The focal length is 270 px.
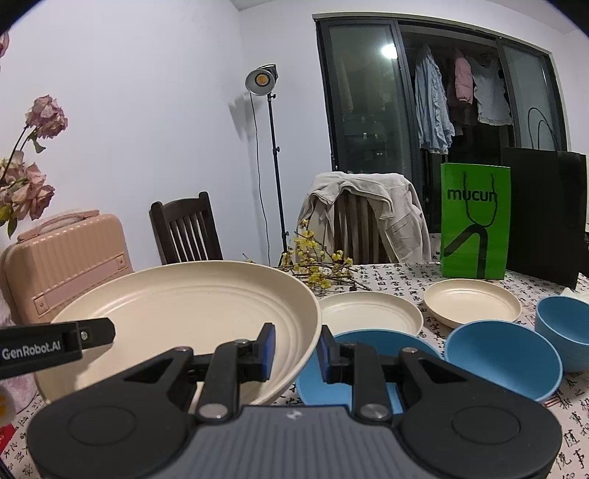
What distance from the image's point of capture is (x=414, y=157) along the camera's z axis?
1.88m

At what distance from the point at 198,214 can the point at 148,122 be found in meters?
0.51

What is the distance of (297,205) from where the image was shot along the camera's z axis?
1913mm

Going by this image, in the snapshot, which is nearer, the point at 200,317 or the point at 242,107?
the point at 200,317

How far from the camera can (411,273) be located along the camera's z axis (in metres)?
0.67

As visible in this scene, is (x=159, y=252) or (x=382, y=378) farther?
(x=159, y=252)

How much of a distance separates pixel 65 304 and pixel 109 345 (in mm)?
398

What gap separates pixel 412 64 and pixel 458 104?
2.076ft

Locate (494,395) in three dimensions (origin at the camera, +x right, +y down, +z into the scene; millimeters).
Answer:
(52, 34, 52)

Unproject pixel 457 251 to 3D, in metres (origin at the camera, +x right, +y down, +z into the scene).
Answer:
(0.396, -0.035, 0.585)

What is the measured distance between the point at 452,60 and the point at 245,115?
2247mm

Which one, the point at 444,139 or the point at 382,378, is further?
the point at 444,139

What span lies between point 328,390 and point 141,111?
1066mm

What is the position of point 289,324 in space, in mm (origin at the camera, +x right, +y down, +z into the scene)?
(-4, 37, 171)

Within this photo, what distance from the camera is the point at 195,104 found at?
115.5 centimetres

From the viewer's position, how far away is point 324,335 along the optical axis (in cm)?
12.3

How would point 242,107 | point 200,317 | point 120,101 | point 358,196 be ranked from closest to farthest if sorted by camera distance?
1. point 200,317
2. point 120,101
3. point 358,196
4. point 242,107

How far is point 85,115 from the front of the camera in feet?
1.76

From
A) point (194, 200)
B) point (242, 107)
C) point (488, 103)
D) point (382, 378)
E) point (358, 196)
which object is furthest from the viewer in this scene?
point (488, 103)

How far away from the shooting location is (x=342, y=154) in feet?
6.49

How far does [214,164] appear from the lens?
142.5 centimetres

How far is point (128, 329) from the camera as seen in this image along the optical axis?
0.17 meters

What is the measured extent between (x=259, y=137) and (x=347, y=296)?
1.57 metres
